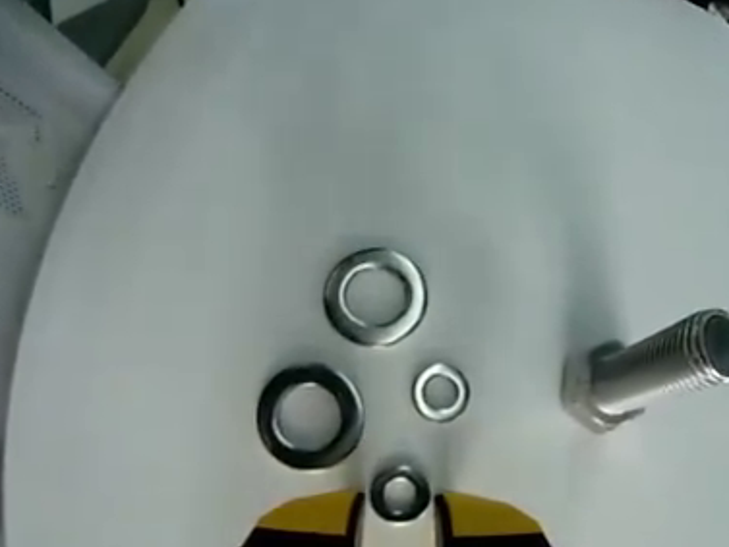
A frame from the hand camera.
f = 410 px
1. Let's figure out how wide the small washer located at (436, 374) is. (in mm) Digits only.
19
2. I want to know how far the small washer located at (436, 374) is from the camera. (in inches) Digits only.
5.3
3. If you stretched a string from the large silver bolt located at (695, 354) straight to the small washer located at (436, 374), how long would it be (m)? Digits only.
0.082
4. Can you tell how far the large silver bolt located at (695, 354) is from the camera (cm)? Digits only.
7.3
